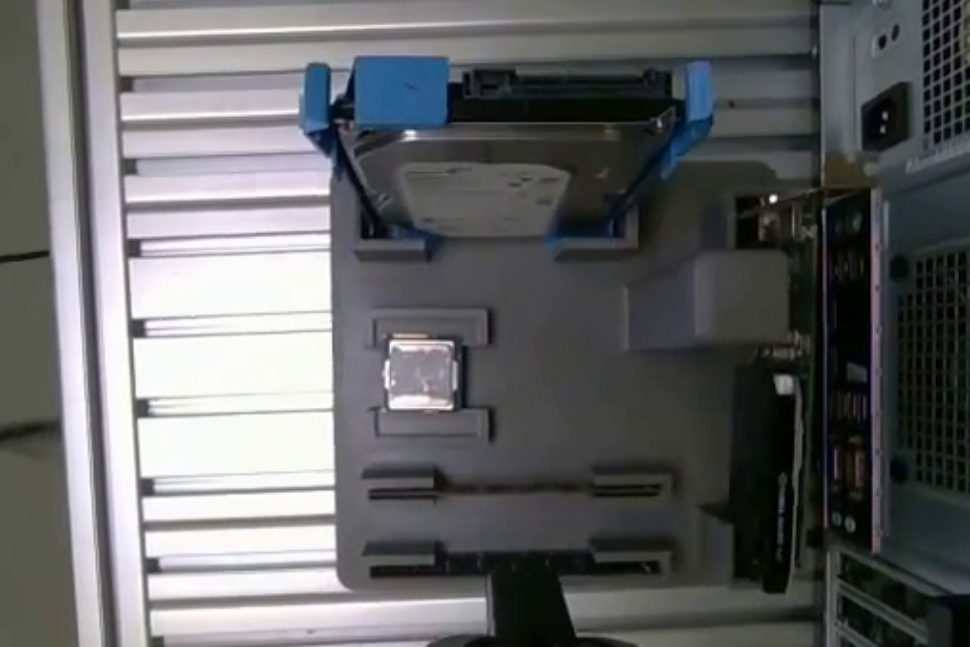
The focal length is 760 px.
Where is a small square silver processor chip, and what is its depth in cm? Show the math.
Pixel: (421, 365)
Endpoints: (384, 375), (457, 375)
Size in pixels = 457 − 384 = 73 px
Real size ≈ 3.4 cm
Depth = focal length × real size ÷ size in pixels = 760 × 3.4 ÷ 73 = 35.4 cm
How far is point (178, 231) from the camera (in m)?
0.367
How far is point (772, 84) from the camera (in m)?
0.368
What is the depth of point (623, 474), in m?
0.356
